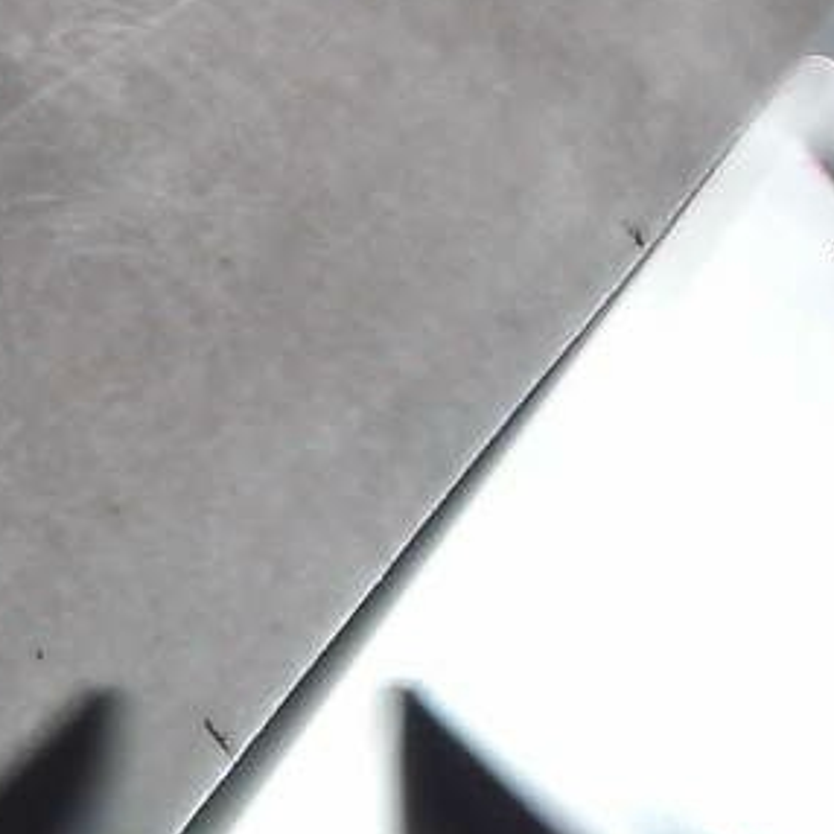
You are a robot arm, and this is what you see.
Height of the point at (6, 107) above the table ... 0.0 centimeters
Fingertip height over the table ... 15.7 centimeters
